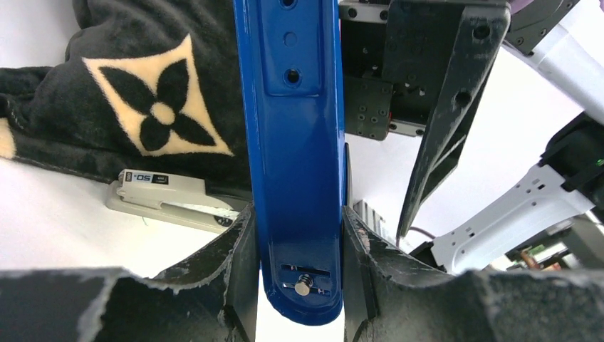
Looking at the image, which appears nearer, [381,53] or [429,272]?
[429,272]

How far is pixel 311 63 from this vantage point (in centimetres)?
10.6

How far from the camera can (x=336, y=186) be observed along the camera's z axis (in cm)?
12.0

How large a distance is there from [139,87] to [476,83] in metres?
0.28

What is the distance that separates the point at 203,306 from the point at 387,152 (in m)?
0.72

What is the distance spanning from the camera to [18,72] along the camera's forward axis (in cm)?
30.2

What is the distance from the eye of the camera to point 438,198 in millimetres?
772

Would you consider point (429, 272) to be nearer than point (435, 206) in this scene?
Yes

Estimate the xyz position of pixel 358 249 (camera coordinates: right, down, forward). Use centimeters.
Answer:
(1.6, 2.3, 9.2)

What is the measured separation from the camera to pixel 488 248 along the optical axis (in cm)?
42.4

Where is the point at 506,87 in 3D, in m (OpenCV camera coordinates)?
(0.408, -0.172, 0.624)

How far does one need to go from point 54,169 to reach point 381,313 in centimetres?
33.9

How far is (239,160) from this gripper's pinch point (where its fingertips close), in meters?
0.24

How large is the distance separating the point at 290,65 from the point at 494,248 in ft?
1.43

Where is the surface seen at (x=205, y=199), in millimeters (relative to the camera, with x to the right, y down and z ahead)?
(-113, 31, 342)

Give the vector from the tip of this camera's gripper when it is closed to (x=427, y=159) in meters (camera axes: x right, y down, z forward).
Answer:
(0.067, -0.025, 0.018)

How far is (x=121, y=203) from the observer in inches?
12.18

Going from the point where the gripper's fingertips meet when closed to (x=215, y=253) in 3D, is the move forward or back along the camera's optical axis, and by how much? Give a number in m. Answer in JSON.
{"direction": "back", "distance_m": 0.062}

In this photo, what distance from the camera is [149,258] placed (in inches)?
11.94

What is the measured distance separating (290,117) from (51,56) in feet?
1.36

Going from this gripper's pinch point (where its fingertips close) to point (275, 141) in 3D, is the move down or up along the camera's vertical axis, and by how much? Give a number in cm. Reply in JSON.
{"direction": "up", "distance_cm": 3.0}

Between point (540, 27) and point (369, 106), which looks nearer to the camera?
point (369, 106)

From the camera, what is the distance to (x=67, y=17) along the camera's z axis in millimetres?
433

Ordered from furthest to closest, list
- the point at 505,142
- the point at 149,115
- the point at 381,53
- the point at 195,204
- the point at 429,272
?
the point at 505,142, the point at 195,204, the point at 149,115, the point at 381,53, the point at 429,272

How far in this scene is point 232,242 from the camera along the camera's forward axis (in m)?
0.10

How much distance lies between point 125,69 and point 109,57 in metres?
0.02

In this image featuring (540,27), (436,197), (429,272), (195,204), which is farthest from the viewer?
(436,197)
